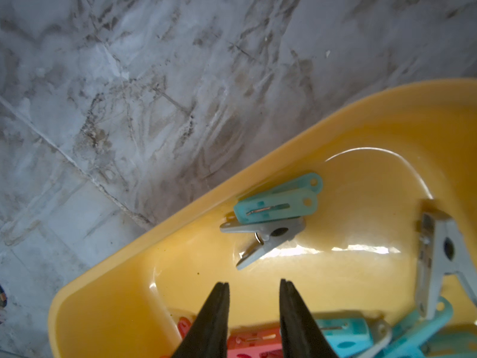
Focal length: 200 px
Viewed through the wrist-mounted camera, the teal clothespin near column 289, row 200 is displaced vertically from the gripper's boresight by three centimetres up.
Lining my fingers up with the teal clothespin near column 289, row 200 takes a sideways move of two centimetres to the right.
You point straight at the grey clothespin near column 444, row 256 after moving ten centimetres to the right and one centimetre up.
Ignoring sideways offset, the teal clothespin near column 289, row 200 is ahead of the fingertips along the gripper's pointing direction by three centimetres.
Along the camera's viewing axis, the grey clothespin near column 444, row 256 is ten centimetres out.
